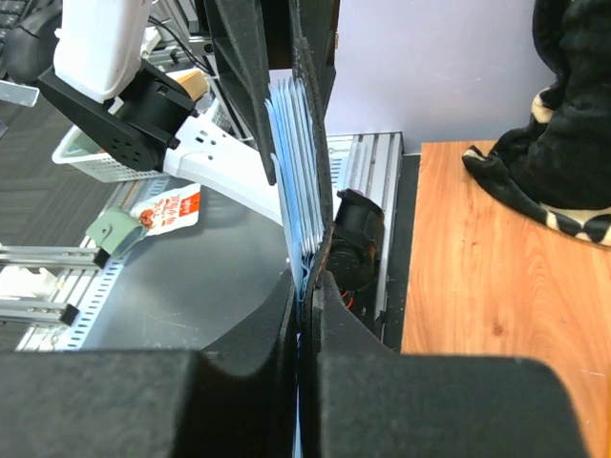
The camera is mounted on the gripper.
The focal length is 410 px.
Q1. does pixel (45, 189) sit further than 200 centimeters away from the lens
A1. Yes

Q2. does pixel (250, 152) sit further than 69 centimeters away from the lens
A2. No

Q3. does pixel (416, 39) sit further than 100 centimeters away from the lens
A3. No

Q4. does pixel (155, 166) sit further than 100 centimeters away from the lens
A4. No

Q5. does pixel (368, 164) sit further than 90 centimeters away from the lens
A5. No

